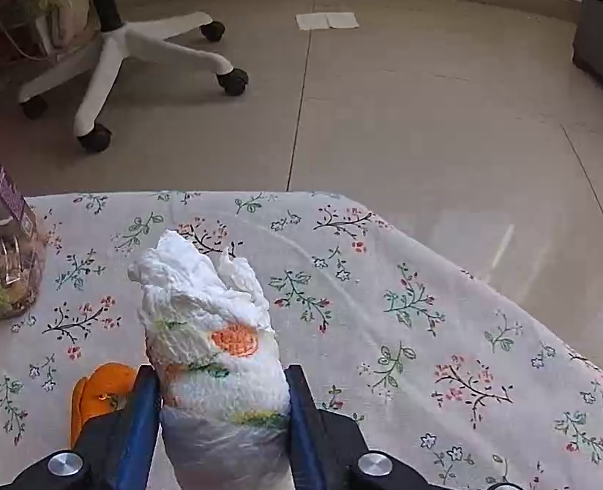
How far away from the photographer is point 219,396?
0.10 m

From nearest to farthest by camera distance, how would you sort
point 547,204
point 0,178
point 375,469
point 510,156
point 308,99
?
point 375,469 → point 0,178 → point 547,204 → point 510,156 → point 308,99

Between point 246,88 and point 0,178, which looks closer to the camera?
point 0,178

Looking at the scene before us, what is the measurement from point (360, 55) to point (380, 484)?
1.11 meters

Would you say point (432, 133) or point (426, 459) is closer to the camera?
point (426, 459)

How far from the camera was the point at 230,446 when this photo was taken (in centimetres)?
9.3

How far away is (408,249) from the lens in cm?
33.7

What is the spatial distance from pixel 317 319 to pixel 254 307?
179 mm

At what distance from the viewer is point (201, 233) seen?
1.097 feet

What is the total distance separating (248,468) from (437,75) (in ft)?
3.48

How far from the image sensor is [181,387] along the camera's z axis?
0.10 m

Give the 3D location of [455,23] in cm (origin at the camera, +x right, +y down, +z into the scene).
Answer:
(49.1, -66.8, 120.2)

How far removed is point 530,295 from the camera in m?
0.60

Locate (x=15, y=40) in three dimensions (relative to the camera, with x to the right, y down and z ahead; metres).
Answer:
(-0.927, -0.717, 1.185)

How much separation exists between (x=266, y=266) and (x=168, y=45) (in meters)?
0.79

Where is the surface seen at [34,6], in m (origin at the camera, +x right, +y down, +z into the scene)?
(-0.815, -0.793, 1.115)

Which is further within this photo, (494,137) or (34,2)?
(34,2)

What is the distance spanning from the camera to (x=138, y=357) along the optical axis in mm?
270

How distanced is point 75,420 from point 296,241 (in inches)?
7.60

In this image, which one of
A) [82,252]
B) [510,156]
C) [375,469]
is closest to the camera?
[375,469]

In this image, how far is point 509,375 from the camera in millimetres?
269

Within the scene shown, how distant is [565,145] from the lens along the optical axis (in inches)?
32.47

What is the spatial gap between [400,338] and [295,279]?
8.1cm
